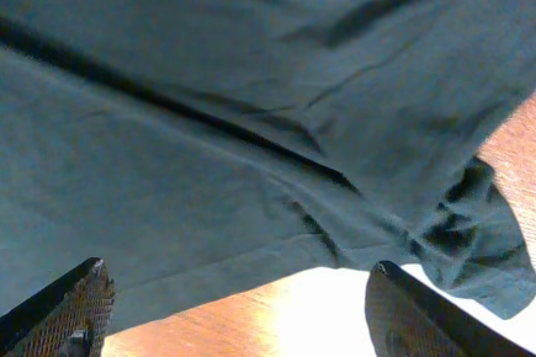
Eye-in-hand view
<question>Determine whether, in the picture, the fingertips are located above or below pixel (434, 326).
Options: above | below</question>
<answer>above</answer>
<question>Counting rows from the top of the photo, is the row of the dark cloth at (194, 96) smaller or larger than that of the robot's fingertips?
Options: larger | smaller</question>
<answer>smaller</answer>
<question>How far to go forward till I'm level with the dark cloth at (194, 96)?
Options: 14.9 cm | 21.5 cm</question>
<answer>21.5 cm</answer>
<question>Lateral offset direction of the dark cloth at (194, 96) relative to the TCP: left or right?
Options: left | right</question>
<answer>left</answer>
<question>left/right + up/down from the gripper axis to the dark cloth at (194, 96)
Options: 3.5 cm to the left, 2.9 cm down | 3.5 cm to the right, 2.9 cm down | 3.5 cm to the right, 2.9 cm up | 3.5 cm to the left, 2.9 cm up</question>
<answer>3.5 cm to the left, 2.9 cm down</answer>
